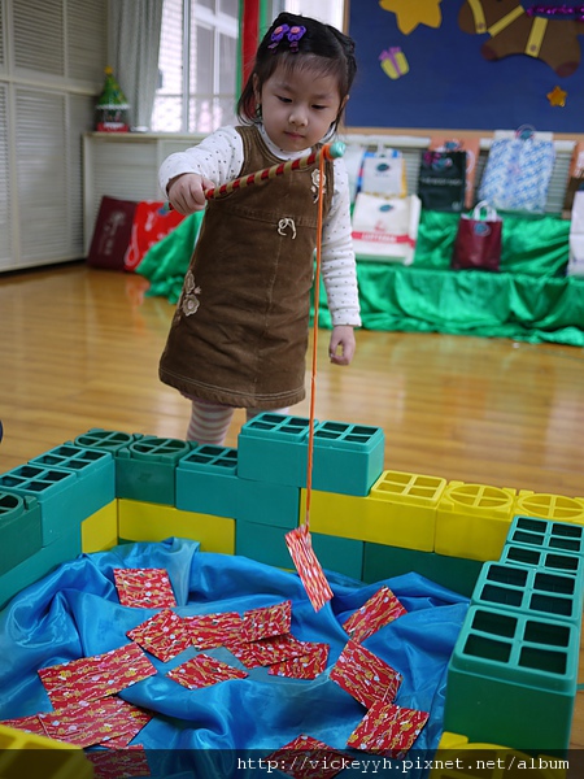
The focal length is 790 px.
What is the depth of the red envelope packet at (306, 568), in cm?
93.3
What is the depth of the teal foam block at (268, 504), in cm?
118.4
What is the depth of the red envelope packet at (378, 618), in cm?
106.2
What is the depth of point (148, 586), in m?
1.118
